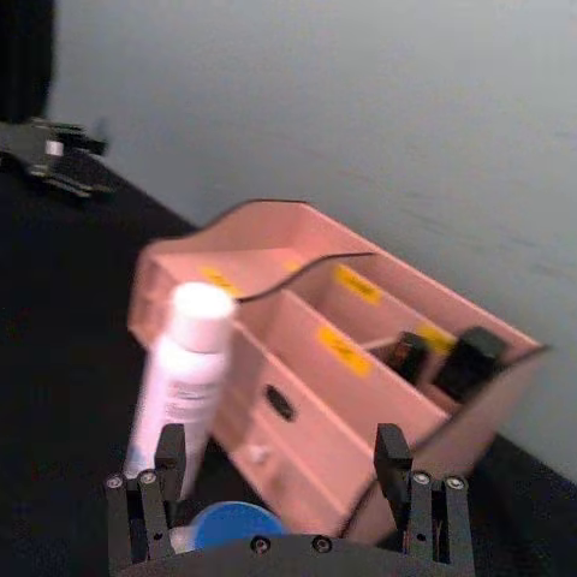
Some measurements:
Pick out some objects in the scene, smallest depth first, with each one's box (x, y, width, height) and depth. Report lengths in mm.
1. blue bottle cap: [192, 501, 96, 48], 239 mm
2. white bottle: [124, 282, 113, 217], 253 mm
3. pink storage box: [129, 201, 416, 342], 302 mm

